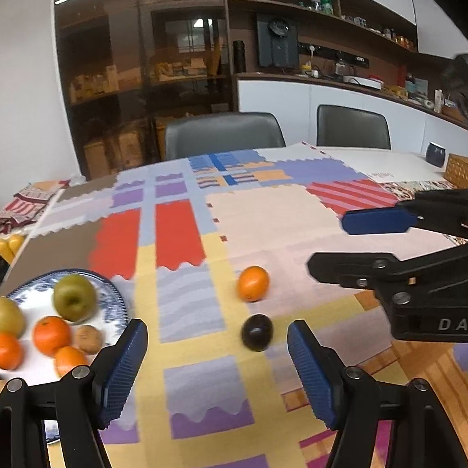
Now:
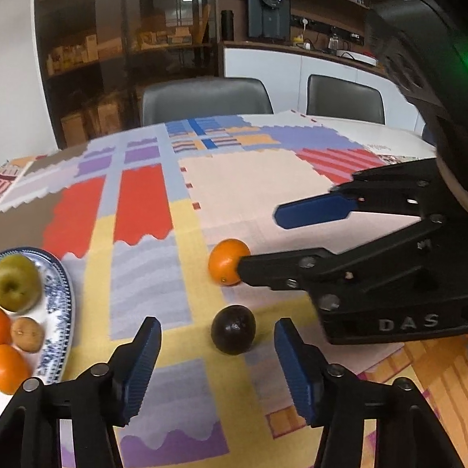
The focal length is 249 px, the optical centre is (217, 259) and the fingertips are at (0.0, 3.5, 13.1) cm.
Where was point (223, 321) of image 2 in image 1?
[249, 326]
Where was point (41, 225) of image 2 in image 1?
[85, 250]
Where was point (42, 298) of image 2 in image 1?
[98, 311]
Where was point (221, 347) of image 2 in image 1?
[248, 345]
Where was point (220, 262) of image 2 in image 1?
[246, 284]
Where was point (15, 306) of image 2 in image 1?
[75, 317]
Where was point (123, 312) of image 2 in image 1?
[170, 322]
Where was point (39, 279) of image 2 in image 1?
[95, 295]
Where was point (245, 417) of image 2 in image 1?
[266, 396]
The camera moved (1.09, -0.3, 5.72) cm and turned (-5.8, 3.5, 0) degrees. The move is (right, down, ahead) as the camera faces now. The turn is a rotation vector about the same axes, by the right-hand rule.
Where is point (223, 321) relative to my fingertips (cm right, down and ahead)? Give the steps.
Same point in image 1: (249, 326)
Lens distortion: small
Without the rotation = (249, 326) rotated by (5.8, -3.5, 0) degrees = (233, 299)
Shift in y = 299 − 321 = -22 px
Pixels from centre = 299 − 259 = 40 px
Depth = (focal length × move down − pixels from centre × move ahead) / shift = (249 × (-0.3) − 40 × 5.72) / (-22) = (-74.7 − 228.8) / (-22) = -303.5 / (-22) = 13.8 cm
Right of the camera = (x − centre x) × depth / focal length = (223 − 217) × 13.8 / 249 = 0.3 cm
Down from the camera = (y − centre y) × depth / focal length = (321 − 259) × 13.8 / 249 = 3.4 cm
From the fingertips = (right, down, depth) − fingertips = (0.3, 3.4, 13.8) − (0.0, 3.5, 13.1) = (0.3, -0.1, 0.7) cm
Between the fingers? maybe
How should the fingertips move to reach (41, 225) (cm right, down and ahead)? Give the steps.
Same point in image 1: (85, 250)
Lens distortion: too large to triangulate
Estimated depth ≈ 25.5 cm
Right of the camera ≈ -22.2 cm
Down from the camera ≈ -4.3 cm
From the fingertips = (right, down, depth) − fingertips = (-22.2, -4.3, 25.5) − (0.0, 3.5, 13.1) = (-22.2, -7.8, 12.4) cm
Between the fingers? no
